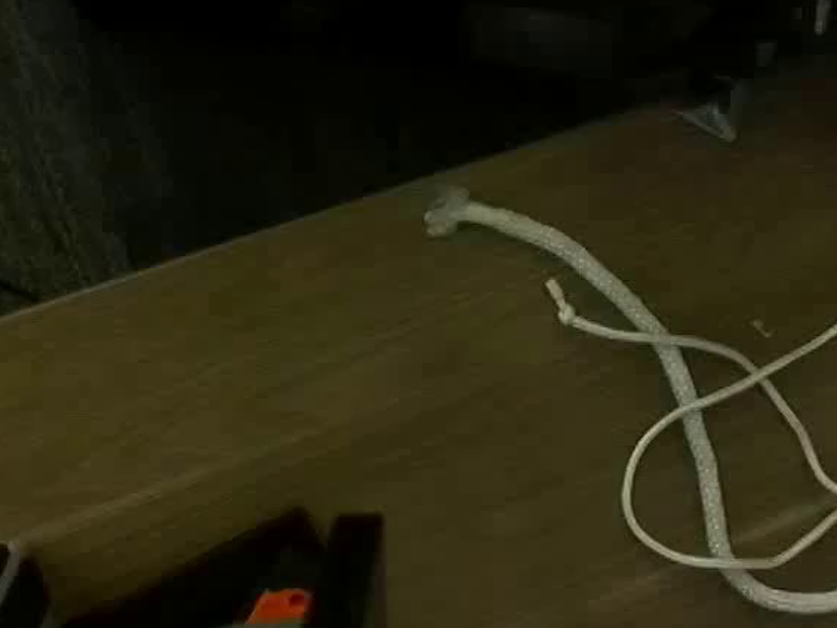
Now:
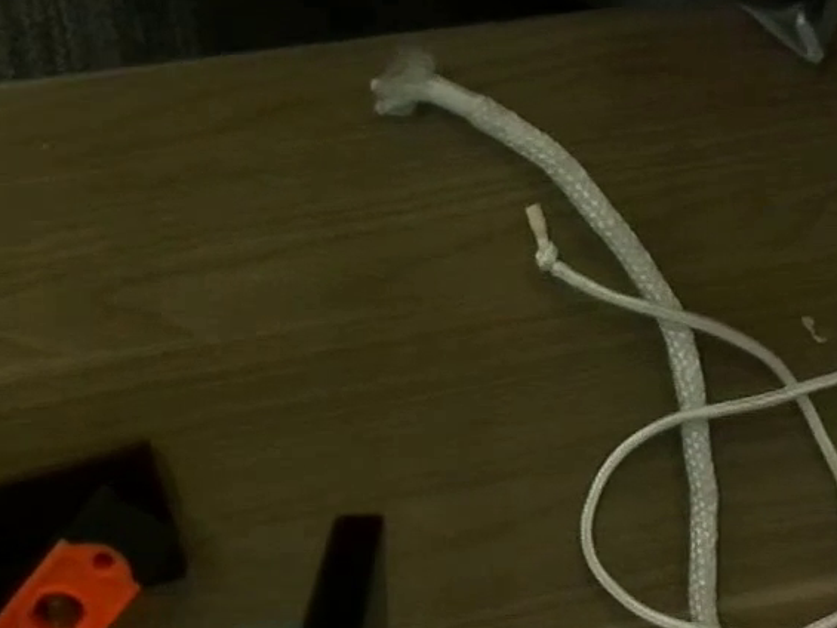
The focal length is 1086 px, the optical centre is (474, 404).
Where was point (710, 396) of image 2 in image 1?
[698, 391]
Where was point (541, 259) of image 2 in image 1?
[563, 317]
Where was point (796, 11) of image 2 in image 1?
[711, 107]
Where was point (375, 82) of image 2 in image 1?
[427, 214]
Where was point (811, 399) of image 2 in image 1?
[769, 379]
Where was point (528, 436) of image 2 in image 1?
[574, 446]
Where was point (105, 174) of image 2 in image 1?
[240, 317]
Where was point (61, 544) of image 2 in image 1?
[266, 593]
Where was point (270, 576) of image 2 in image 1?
[406, 588]
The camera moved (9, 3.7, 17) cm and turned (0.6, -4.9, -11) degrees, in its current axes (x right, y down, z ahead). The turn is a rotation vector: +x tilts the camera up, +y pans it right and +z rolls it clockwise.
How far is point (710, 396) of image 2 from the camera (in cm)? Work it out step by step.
Match in image 1: (698, 391)
Lens distortion: small
With the camera's turn undone = (698, 391) rotated by (-0.6, 4.9, 11) degrees = (793, 455)
Shift in x = 793 - 710 = 83 px
Pixels from centre = 793 - 474 = 319 px
Depth = (focal length · move right - pixels from centre · move ahead) / shift = (1086 · 9 - 319 · 17) / 83 = (9774 - 5423) / 83 = 4351 / 83 = 52.4 cm
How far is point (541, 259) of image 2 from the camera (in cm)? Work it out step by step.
Match in image 1: (563, 317)
Lens distortion: small
With the camera's turn undone = (563, 317) rotated by (-0.6, 4.9, 11) degrees = (671, 355)
Shift in x = 671 - 541 = 130 px
Pixels from centre = 671 - 474 = 197 px
Depth = (focal length · move right - pixels from centre · move ahead) / shift = (1086 · 9 - 197 · 17) / 130 = (9774 - 3349) / 130 = 6425 / 130 = 49.4 cm
